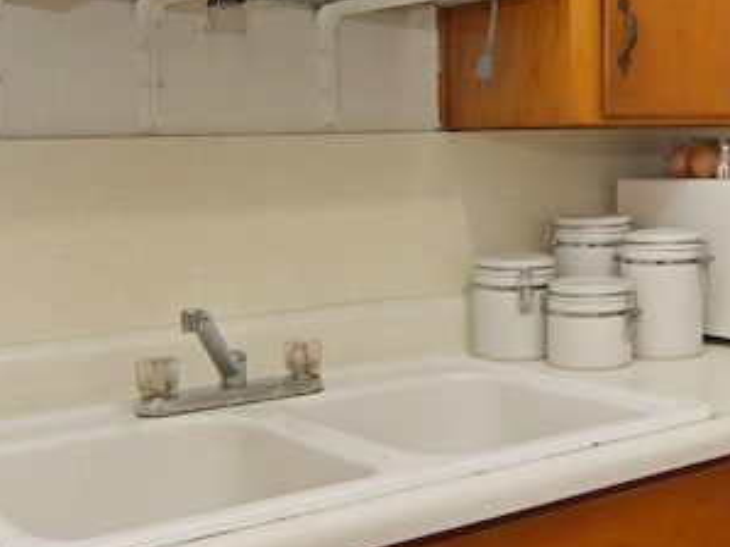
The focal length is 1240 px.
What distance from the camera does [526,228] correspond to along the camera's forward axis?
2.18 m

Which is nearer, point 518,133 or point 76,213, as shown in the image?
point 76,213

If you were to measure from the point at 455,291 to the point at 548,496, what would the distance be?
31.8 inches

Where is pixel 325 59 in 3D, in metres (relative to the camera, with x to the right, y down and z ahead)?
(-0.06, -0.33, 1.91)

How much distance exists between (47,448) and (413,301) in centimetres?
68

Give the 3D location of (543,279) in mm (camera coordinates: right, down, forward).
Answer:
(285, 10, 1958)

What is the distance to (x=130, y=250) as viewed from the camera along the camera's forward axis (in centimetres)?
177

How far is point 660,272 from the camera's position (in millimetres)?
1947

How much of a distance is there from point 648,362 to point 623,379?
0.15 m

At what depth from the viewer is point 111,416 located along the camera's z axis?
5.44ft

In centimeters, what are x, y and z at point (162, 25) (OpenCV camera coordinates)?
(-28, -34, 177)

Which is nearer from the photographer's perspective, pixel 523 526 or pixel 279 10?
pixel 523 526

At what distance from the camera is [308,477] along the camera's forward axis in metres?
1.50

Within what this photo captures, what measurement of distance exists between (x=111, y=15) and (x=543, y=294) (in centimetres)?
77

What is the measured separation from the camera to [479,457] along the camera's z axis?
1.32 meters

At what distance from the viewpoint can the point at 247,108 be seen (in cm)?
185

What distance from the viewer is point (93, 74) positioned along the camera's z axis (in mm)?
1723

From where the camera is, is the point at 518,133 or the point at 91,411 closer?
the point at 91,411

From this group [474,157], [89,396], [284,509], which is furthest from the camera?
[474,157]

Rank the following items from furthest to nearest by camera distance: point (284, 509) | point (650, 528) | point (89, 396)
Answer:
1. point (89, 396)
2. point (650, 528)
3. point (284, 509)

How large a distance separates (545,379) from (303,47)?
24.4 inches

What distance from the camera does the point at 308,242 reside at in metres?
1.93

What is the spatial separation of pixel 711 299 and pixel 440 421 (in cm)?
53
